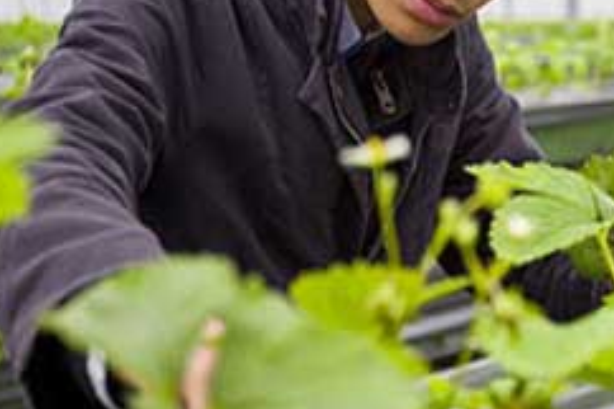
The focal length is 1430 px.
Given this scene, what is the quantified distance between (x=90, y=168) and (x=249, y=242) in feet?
1.32

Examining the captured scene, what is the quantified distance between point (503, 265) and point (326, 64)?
614mm

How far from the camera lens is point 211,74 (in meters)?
1.36

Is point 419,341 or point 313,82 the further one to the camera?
point 419,341

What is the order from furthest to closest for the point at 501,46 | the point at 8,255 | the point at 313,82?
the point at 501,46
the point at 313,82
the point at 8,255

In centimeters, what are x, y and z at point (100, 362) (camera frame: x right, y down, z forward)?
(-12, 9, 86)

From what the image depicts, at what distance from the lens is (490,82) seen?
163 centimetres

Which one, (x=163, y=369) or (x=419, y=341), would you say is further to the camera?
(x=419, y=341)

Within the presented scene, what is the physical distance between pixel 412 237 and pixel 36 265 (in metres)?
0.76

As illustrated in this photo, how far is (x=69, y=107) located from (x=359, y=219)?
18.0 inches

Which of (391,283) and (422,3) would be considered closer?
(391,283)

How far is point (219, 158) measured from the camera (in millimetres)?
1397

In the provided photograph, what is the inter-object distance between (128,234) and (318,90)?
0.52 m

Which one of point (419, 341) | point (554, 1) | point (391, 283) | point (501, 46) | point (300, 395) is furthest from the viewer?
point (554, 1)

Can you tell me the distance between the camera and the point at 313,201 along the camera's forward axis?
57.1 inches

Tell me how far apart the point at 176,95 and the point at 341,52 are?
0.17 meters

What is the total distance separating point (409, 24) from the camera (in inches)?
51.7

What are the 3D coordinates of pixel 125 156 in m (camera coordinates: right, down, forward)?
(-0.14, -0.04, 1.15)

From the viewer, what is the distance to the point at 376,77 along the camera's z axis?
4.72 feet

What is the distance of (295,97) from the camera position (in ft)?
4.61

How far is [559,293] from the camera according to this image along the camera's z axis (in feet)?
4.68

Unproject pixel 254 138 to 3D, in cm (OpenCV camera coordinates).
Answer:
(-5, -6, 139)

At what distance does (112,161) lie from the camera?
3.61 ft
